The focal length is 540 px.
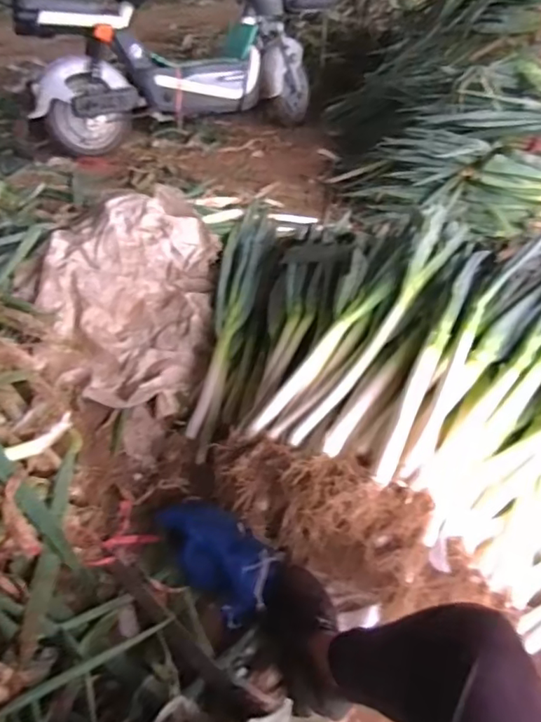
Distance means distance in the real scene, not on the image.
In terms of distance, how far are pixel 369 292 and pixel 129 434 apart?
599mm

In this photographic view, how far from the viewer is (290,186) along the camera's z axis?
2078 mm

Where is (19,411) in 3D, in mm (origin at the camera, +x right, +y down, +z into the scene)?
(-545, 111, 1177)

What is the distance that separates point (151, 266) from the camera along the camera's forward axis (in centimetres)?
150.6

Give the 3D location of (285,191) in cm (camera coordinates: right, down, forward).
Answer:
(5.7, -64.4, 204.9)

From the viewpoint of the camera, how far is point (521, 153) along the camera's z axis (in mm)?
1793

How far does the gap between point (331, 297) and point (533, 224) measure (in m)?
0.95

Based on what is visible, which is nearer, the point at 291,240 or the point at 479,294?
the point at 479,294

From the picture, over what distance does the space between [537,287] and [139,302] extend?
99.8 cm

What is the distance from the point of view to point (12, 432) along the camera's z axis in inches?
41.66

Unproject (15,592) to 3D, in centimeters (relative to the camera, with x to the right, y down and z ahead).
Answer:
(-38.6, 35.0, 81.8)

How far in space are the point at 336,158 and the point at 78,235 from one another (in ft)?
4.01

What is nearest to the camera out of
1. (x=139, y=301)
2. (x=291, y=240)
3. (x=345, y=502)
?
(x=345, y=502)

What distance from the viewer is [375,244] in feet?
4.32

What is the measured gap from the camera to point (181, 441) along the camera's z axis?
1090 millimetres

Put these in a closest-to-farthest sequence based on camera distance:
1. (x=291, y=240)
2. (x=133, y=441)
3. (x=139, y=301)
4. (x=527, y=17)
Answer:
(x=133, y=441)
(x=139, y=301)
(x=291, y=240)
(x=527, y=17)

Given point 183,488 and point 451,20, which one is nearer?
point 183,488

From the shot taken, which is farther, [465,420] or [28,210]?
[28,210]

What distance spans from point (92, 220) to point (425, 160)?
1114 millimetres

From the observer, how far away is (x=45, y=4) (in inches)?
76.29

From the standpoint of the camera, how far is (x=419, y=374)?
0.96m

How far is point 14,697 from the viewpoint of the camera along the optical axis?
692 millimetres

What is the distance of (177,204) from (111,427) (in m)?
0.80
